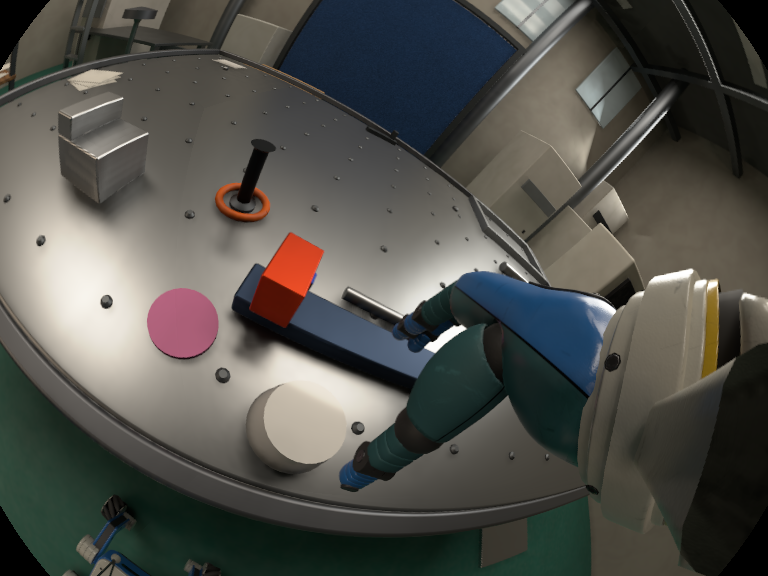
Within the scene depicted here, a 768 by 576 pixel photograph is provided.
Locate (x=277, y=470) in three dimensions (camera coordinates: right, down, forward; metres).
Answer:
(-0.131, 0.224, 0.255)

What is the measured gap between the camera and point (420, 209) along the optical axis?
106.7 centimetres

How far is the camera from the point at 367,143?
4.172ft

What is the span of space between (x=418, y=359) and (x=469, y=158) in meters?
4.241

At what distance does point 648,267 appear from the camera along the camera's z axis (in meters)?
2.568

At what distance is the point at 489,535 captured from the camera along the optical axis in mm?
1089

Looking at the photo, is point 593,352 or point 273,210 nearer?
point 593,352

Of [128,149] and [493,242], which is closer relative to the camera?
[128,149]

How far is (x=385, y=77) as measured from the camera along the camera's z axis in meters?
2.533

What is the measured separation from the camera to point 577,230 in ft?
8.681

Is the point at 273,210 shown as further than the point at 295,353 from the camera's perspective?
Yes

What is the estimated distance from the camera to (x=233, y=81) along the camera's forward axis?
911 mm

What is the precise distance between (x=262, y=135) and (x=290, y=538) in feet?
5.048

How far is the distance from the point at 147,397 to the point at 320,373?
25.9 cm

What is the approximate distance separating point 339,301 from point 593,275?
2228mm

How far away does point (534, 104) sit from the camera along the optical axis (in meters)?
3.000

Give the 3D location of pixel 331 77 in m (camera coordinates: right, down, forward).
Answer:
(-0.656, -2.630, 2.550)

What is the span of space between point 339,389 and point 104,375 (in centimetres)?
34.8

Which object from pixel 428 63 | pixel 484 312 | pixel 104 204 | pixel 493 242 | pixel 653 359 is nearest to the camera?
pixel 653 359

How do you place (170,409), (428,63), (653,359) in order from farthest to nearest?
(428,63) → (170,409) → (653,359)

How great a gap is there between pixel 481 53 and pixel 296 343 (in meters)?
3.647

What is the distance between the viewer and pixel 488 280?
0.344 ft

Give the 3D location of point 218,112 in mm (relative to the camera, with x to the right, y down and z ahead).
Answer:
(-581, -616, 663)
